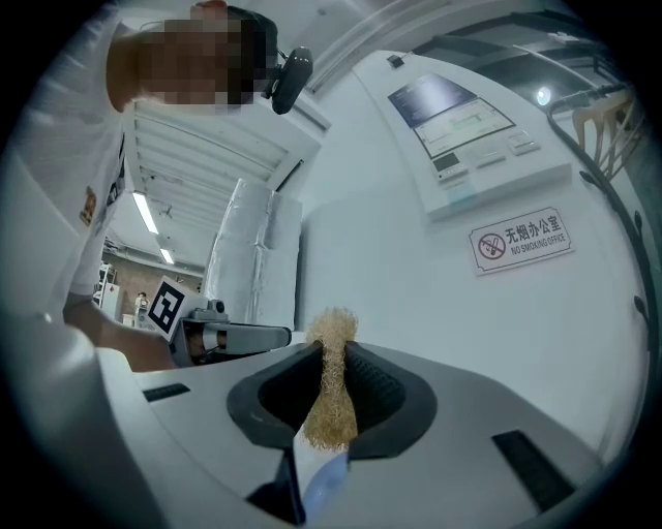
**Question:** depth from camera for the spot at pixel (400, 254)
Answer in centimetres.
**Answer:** 43.9 centimetres

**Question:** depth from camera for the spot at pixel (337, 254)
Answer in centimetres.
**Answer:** 63.3 centimetres

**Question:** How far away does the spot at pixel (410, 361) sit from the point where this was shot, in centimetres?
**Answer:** 7.0 centimetres

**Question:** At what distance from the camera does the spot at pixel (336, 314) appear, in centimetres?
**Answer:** 11.6 centimetres

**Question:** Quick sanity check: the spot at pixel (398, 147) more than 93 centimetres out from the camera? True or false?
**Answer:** False

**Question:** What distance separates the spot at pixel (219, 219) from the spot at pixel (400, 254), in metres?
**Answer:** 2.958 metres

